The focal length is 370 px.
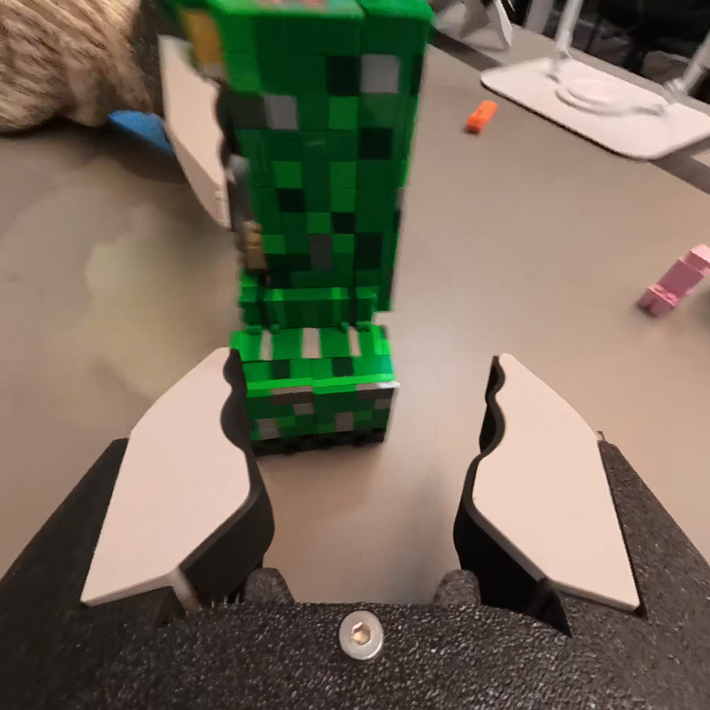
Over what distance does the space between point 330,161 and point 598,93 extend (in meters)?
0.480

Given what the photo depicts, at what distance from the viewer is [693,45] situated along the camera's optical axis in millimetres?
1769

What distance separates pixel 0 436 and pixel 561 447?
234mm

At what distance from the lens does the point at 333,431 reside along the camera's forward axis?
6.44 inches

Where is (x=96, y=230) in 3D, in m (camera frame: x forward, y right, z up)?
(0.274, -0.181, 0.086)

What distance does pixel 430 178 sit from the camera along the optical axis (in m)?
0.332

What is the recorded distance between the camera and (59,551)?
6.2cm

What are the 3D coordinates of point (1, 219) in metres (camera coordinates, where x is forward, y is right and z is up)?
(0.278, -0.249, 0.094)

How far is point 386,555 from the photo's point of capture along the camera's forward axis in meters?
0.149

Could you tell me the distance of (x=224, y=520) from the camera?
67mm

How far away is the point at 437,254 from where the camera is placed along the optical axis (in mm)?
269

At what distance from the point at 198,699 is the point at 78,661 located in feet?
0.065

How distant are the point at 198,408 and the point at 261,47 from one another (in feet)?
0.286

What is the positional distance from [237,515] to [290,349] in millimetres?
88

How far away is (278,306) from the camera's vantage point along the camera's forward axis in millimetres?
149

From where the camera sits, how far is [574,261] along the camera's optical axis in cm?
26.9

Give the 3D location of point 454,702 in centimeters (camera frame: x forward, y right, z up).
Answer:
(4.1, 1.2, -4.1)
